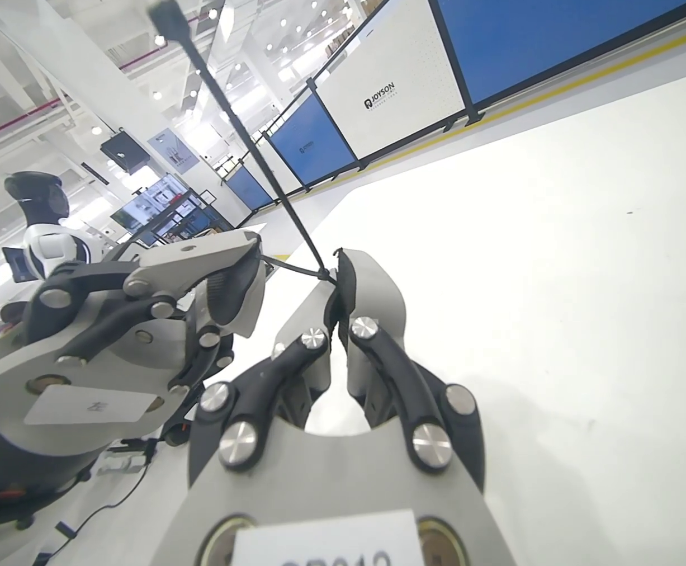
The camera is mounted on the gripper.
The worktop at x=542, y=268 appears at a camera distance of 21.7 cm.
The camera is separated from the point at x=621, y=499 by 11.9 cm.
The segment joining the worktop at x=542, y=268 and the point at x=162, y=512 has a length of 196.9 cm.
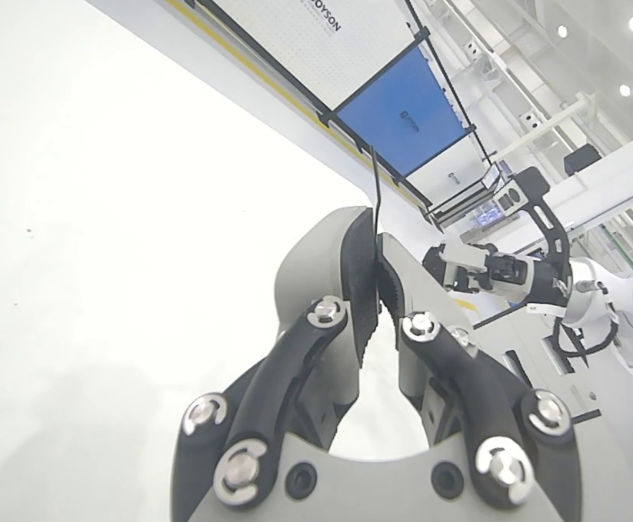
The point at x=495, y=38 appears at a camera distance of 472.2 cm.
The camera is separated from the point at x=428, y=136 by 279.6 cm.
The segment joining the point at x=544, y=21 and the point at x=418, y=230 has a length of 394.4 cm.
